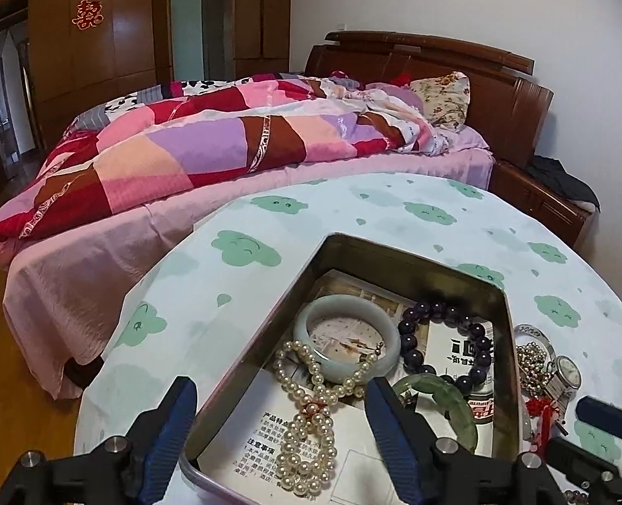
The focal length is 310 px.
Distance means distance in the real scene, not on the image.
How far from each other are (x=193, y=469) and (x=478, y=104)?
1.848 m

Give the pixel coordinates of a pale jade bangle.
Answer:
(347, 331)

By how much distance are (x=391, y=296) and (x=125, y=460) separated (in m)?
0.228

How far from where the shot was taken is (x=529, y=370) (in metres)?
0.191

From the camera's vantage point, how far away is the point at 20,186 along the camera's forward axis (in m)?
2.297

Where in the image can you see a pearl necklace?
(309, 433)

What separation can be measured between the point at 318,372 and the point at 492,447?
12.0 cm

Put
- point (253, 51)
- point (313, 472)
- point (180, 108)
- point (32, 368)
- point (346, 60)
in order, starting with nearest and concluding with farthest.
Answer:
point (313, 472) < point (32, 368) < point (180, 108) < point (346, 60) < point (253, 51)

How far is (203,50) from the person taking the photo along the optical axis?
10.225ft

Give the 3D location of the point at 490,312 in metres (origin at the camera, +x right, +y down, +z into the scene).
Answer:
(0.146, 0.042, 0.220)

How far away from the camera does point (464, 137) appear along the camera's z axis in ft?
4.490

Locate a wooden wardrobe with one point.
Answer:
(113, 26)

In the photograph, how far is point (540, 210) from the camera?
116.0cm

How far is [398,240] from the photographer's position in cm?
33.0

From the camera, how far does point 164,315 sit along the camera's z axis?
0.208 m

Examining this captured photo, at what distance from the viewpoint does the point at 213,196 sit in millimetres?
731

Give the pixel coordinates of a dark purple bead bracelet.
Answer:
[444, 347]

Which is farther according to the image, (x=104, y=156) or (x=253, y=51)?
(x=253, y=51)

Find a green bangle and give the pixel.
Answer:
(455, 403)

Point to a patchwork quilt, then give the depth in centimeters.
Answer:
[200, 153], 73.3 centimeters

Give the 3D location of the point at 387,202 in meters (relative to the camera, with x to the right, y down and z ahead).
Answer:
(0.098, -0.065, 0.392)

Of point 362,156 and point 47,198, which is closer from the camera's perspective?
point 47,198

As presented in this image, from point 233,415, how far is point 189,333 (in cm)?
7.1
